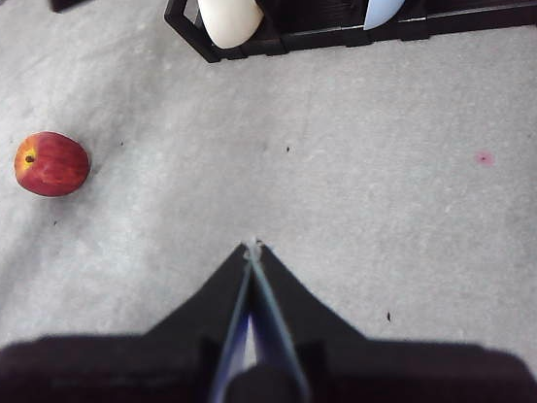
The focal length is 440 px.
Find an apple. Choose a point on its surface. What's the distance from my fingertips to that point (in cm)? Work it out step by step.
Where the fingertips would meet: at (256, 253), depth ~ 13.4 cm
Apple: at (51, 164), depth ~ 47.2 cm
Forward = object depth - fingertip depth = 47.2 - 13.4 = 33.8 cm
Right of the fingertips ~ -22.0 cm
Down from the fingertips ~ -3.0 cm
Straight-line distance = sqrt(forward**2 + right**2 + down**2) = sqrt(33.8**2 + (-22.0)**2 + (-3.0)**2) = 40.4 cm
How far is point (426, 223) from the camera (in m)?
0.324
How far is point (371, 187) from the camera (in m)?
0.353
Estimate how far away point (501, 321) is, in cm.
28.3
